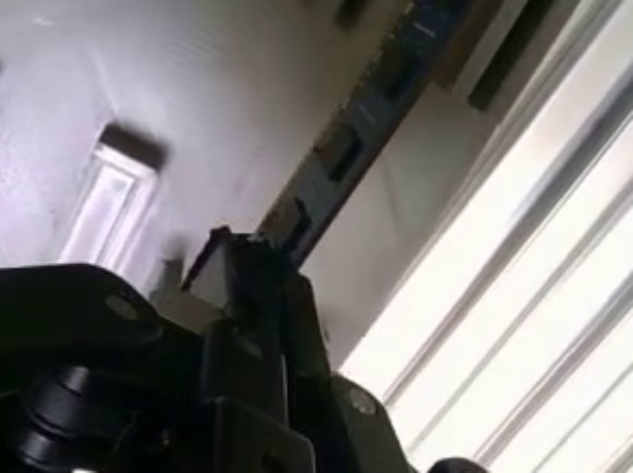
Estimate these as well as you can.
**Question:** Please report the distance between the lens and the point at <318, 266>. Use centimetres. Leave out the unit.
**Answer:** 23.7

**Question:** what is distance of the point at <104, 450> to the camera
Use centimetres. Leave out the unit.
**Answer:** 10.4

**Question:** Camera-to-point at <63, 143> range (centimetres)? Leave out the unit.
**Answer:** 21.8

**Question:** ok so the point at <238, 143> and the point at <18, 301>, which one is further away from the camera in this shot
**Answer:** point at <238, 143>

